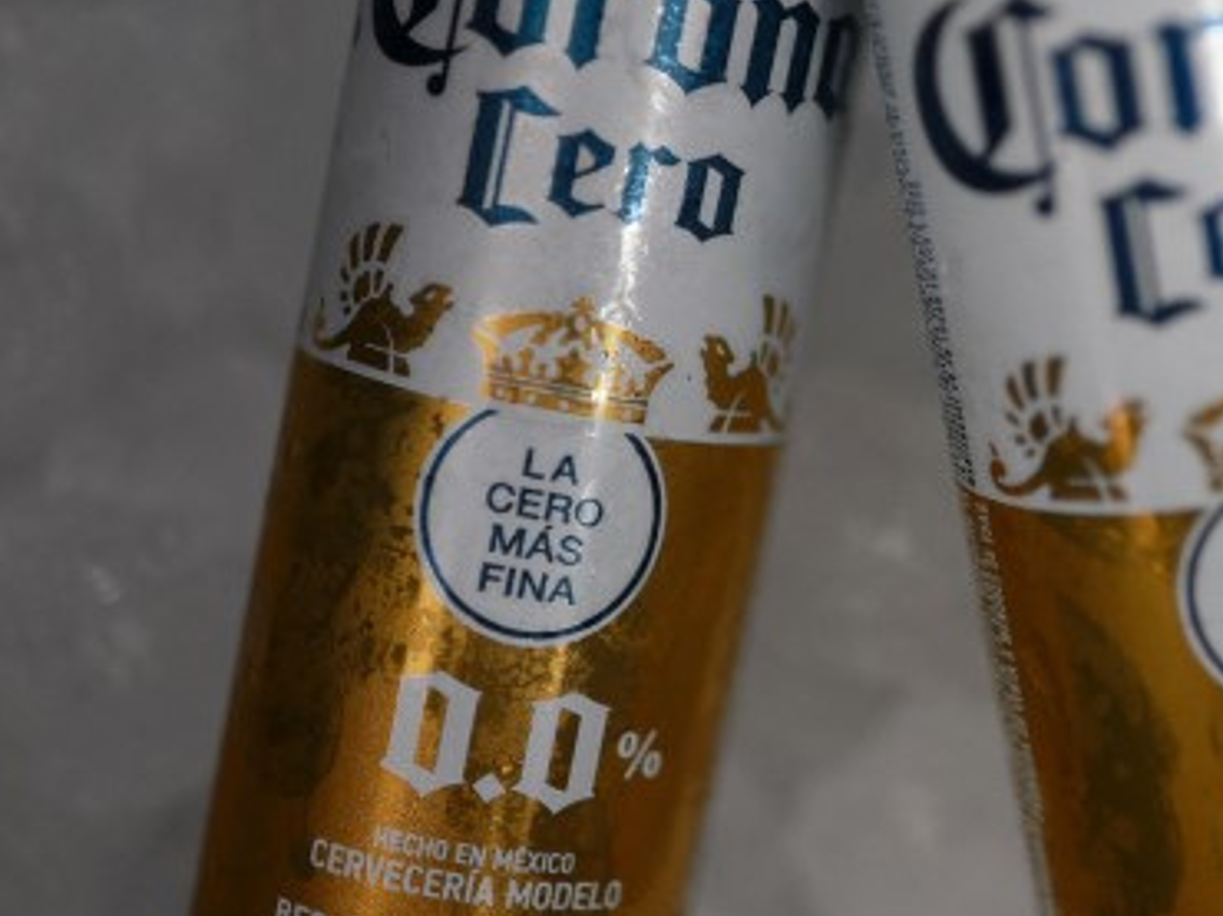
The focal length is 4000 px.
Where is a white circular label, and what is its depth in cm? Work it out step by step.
Pixel: (540, 524)
Edges: (418, 520), (662, 524)
Apparent size = sqrt((662 - 418)**2 + (524 - 520)**2) = 244 px
Physical size ~ 2.7 cm
Distance = focal length * physical size / apparent size = 4000 * 2.7 / 244 = 44.3 cm
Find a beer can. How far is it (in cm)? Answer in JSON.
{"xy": [1221, 448], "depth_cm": 42.0}
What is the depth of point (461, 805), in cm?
44.3
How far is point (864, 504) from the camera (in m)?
0.502
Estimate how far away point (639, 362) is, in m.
0.437
